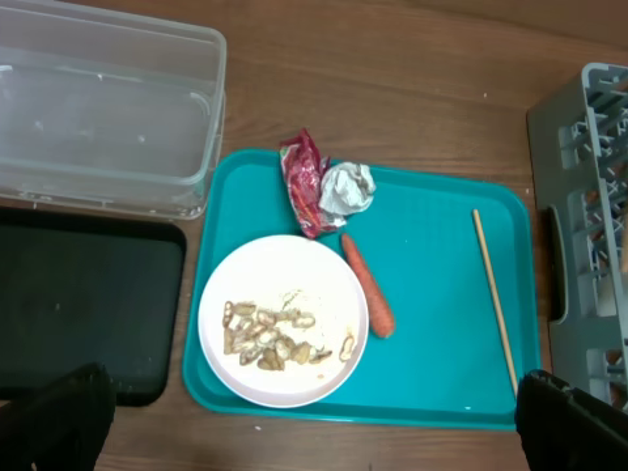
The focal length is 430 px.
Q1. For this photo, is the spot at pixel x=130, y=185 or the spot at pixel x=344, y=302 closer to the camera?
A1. spot at pixel x=130, y=185

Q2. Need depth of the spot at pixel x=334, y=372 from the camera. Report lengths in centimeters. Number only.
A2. 46.5

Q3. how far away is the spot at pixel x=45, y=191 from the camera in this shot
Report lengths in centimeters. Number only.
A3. 45.7

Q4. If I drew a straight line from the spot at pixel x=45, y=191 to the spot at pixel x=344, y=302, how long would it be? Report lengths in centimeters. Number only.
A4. 35.0

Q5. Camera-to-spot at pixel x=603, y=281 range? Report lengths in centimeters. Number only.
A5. 47.2

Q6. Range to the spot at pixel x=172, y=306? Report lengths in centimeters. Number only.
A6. 47.2

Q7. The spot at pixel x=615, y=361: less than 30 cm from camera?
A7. No

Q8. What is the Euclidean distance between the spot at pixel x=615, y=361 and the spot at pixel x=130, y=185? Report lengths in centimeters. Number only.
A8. 54.5

